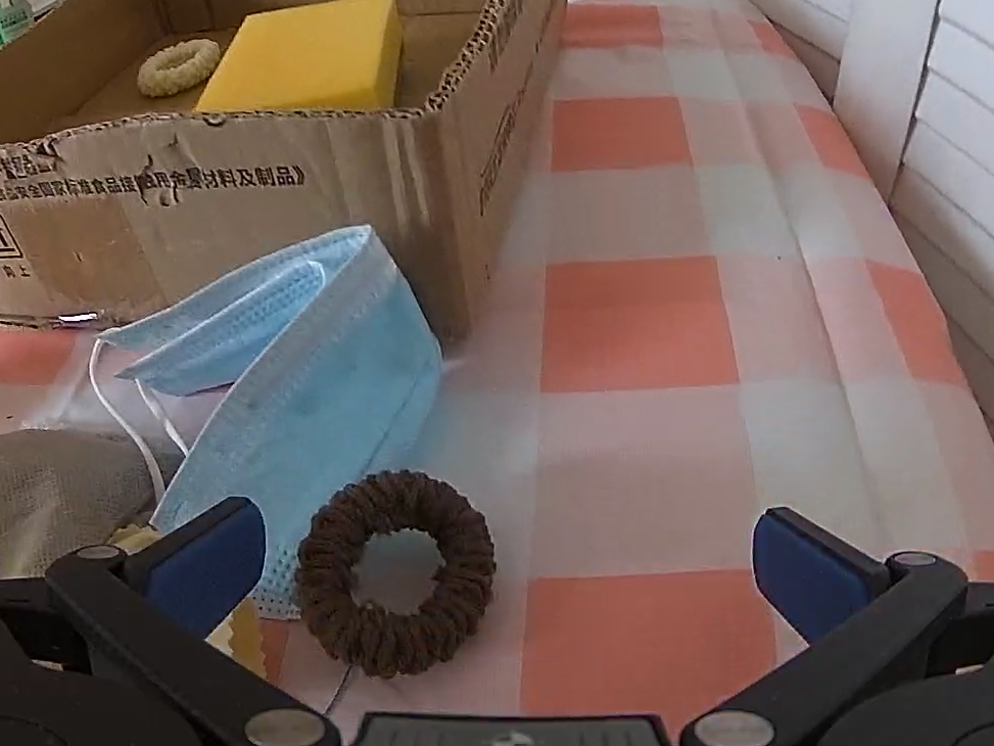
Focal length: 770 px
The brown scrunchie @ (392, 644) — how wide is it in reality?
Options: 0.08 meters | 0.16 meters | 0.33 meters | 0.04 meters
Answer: 0.04 meters
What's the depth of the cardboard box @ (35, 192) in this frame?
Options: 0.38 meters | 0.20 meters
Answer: 0.20 meters
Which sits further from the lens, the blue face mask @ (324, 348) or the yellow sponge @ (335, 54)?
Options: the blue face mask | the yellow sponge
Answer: the yellow sponge
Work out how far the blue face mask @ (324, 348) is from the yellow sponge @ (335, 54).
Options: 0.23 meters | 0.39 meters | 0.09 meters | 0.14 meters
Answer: 0.14 meters
